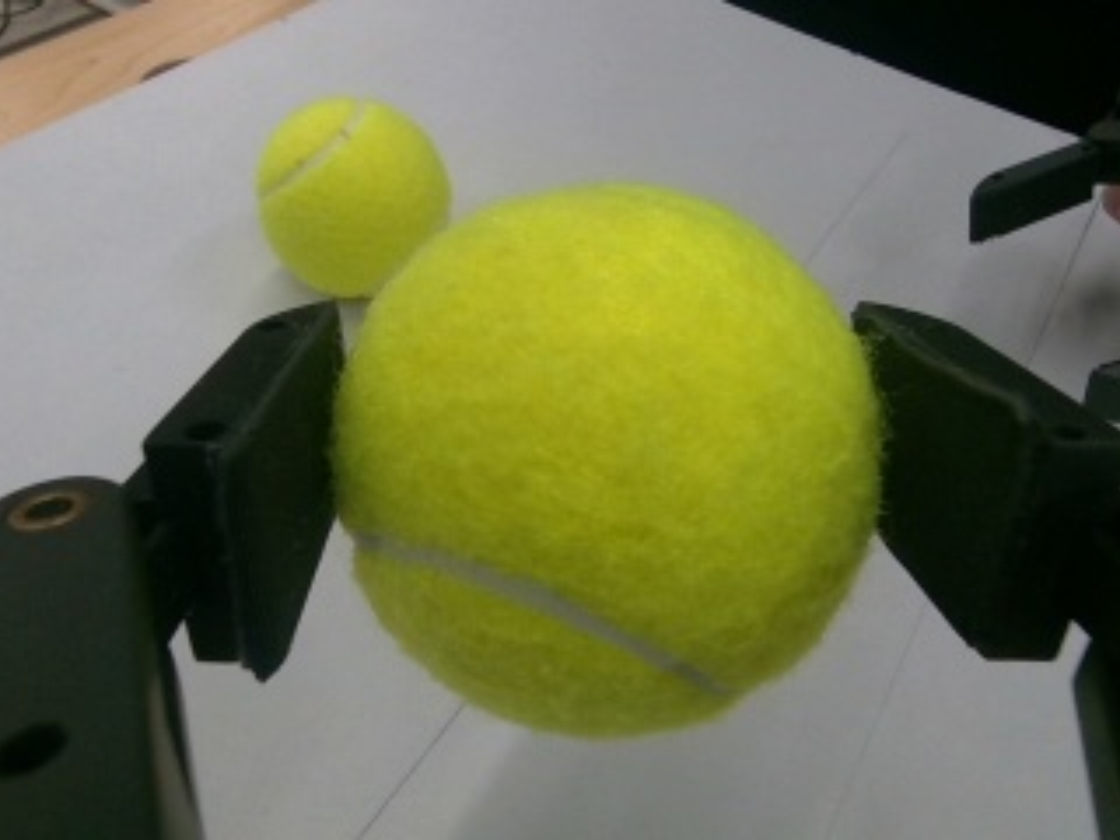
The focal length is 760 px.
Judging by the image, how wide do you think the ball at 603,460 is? 6.7cm
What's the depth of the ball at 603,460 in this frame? 8.0cm
